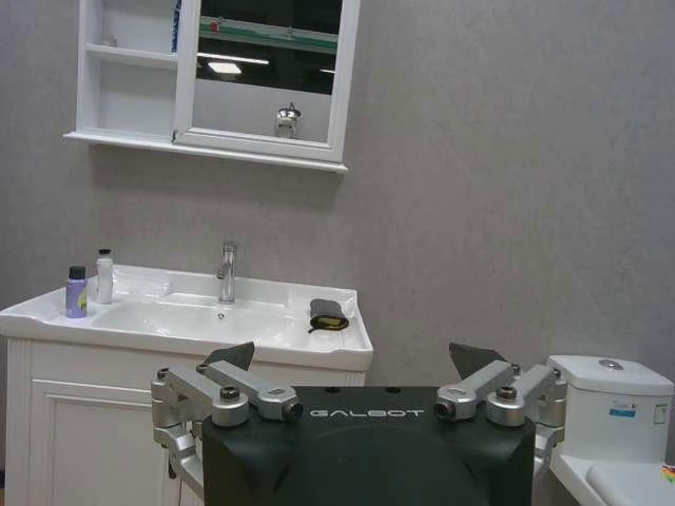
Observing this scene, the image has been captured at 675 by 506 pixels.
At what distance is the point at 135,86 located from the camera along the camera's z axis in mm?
1170

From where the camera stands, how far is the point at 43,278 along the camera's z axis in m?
1.26

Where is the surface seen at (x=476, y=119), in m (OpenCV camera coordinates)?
(0.439, -0.411, 1.212)

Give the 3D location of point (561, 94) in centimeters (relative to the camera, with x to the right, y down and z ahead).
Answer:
(69.8, -48.8, 120.7)

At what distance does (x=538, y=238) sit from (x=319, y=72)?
0.86 metres

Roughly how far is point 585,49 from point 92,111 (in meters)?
1.45

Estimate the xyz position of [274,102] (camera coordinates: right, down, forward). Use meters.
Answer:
(-0.153, -0.432, 1.141)

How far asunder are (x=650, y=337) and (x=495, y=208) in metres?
0.74

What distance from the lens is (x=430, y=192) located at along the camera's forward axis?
125.7 cm

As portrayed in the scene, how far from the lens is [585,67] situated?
119.8 cm

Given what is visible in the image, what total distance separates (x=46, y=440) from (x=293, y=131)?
3.119 feet

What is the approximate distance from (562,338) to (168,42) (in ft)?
5.15

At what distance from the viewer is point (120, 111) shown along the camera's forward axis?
117.9 centimetres

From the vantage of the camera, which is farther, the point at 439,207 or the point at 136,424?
the point at 439,207

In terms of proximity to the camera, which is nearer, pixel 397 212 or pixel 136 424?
pixel 136 424

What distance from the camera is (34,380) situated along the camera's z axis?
0.85 meters

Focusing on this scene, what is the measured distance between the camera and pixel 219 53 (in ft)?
3.61

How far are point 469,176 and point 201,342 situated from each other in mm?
910

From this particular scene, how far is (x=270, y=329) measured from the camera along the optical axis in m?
1.17

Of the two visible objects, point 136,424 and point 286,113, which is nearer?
point 136,424

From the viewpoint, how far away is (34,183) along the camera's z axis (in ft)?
3.95
